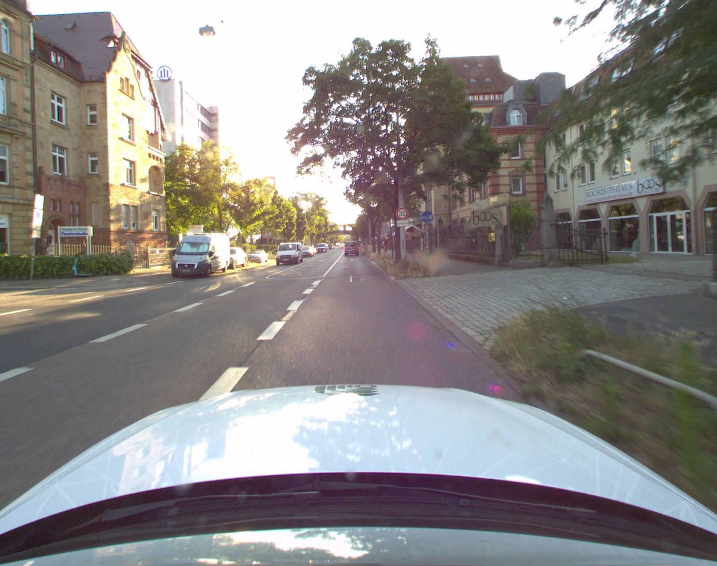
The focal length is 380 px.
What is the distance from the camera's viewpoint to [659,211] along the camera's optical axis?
22448mm

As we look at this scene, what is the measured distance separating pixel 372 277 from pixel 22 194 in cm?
2152

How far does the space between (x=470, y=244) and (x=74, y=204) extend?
87.3 ft

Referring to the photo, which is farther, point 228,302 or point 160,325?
point 228,302

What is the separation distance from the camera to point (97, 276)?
20.5m

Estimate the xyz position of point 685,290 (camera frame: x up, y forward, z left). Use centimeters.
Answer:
(-11, 855, -688)

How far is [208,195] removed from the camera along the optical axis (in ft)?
142

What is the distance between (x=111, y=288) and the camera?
16.5 m

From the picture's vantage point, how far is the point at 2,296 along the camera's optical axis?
45.0 ft

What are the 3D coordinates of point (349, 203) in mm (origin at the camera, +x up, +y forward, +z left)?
(9869, 47027, 1242)

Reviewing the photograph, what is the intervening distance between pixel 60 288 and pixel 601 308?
1989 centimetres

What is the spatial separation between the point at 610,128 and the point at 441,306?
15.7 feet

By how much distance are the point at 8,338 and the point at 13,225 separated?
2013 centimetres

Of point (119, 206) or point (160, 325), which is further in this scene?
point (119, 206)

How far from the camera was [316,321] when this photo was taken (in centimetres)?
762

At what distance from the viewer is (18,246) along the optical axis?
70.0ft

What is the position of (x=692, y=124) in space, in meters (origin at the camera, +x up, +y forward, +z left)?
(2.84, 6.97, -6.01)

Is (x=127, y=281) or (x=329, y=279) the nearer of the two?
(x=329, y=279)

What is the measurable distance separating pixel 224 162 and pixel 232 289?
117 ft

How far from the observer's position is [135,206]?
29.9m

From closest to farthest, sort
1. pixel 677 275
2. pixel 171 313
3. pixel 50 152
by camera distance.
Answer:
1. pixel 171 313
2. pixel 677 275
3. pixel 50 152

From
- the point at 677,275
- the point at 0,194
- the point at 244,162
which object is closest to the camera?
the point at 677,275

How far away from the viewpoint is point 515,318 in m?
5.47
